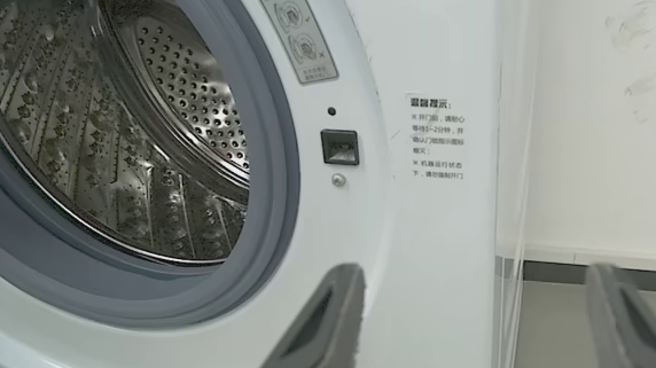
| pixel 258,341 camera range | 46 cm |
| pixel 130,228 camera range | 77 cm |
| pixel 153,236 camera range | 77 cm |
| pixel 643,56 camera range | 77 cm |
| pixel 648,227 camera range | 86 cm |
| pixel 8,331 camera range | 57 cm |
